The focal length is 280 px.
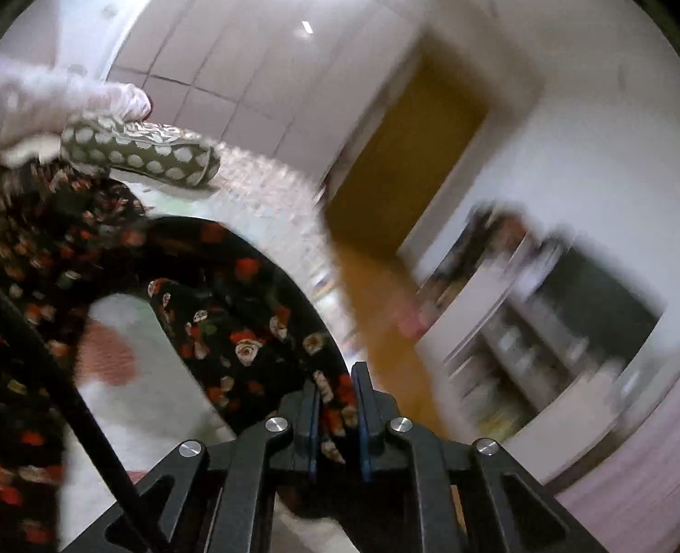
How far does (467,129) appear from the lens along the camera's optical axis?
2671 millimetres

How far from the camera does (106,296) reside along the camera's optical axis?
0.210 metres

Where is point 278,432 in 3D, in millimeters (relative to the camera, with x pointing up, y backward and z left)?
(-45, -71, 18)

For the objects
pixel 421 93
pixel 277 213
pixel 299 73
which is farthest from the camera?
pixel 421 93

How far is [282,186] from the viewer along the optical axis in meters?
1.062

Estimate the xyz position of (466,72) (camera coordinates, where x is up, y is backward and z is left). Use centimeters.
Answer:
(206.7, -205.1, -126.8)

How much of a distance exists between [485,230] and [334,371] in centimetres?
207.7

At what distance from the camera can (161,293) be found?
0.498ft

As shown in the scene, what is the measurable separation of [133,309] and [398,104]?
2951 mm

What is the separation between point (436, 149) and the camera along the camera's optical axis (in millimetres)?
2740

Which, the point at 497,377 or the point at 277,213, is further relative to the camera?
the point at 497,377

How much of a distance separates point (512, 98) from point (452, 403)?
286.3 cm

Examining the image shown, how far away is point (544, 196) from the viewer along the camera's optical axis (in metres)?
1.735

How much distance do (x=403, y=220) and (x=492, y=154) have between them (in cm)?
127.1

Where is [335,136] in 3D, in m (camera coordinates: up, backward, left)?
(1.069, -1.963, 0.028)

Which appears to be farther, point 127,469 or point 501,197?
point 501,197

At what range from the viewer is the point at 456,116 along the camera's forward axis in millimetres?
2570

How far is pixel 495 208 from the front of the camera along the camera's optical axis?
1858 mm

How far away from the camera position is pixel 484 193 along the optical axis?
2.382 meters

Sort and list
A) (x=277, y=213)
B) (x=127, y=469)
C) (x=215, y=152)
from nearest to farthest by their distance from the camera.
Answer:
1. (x=127, y=469)
2. (x=215, y=152)
3. (x=277, y=213)

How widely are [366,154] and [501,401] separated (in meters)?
2.434

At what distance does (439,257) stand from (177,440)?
107.96 inches

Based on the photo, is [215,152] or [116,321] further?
[215,152]
